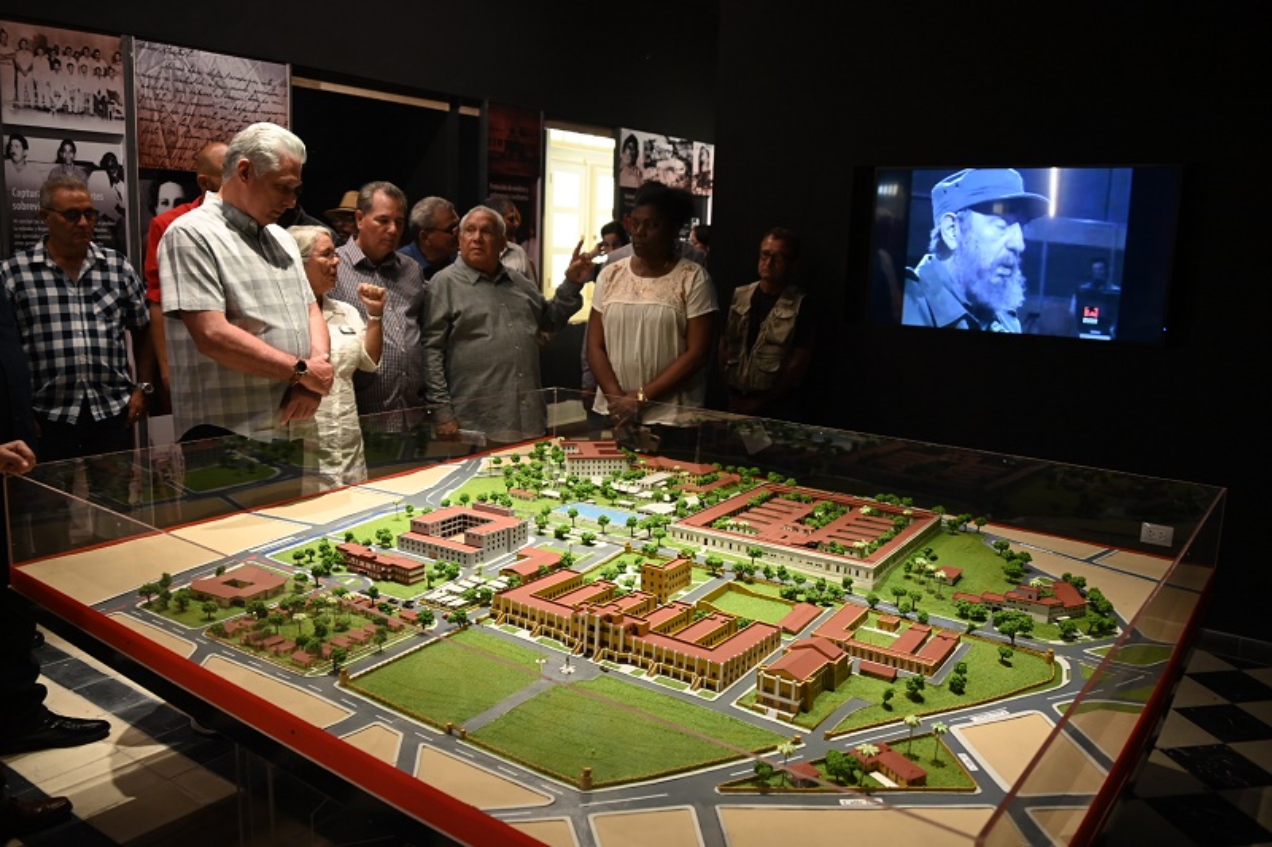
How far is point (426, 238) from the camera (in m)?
4.86
